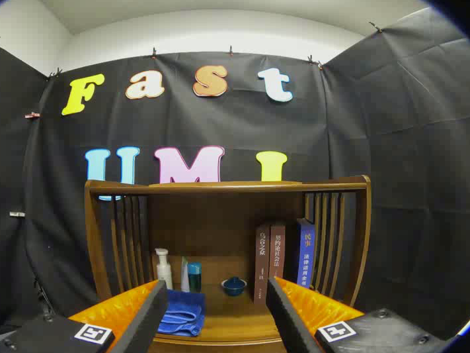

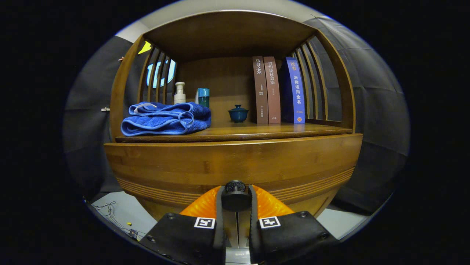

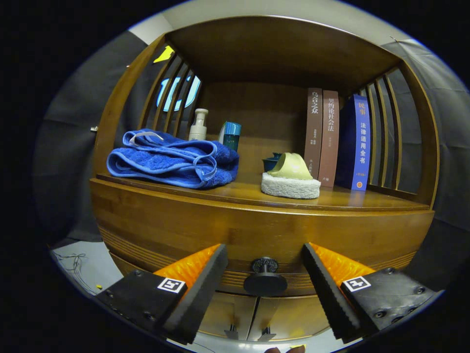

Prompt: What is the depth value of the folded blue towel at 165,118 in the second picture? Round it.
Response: Approximately 0.18 m.

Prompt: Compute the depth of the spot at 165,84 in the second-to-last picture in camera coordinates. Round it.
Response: Around 0.37 m.

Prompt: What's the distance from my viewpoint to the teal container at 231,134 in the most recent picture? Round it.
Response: Maybe 0.36 m.

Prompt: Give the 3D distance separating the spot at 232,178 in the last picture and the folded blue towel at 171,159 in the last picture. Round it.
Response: Best guess: 0.12 m.

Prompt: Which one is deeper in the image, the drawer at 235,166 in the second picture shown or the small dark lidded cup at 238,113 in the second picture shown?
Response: It would be the small dark lidded cup.

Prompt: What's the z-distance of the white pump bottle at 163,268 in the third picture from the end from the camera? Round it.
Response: Estimated at 0.54 m.

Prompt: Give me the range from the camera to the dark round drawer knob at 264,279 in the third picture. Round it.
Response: Around 0.10 m.

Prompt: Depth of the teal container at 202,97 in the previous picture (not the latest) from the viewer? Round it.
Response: 0.36 m from the camera.

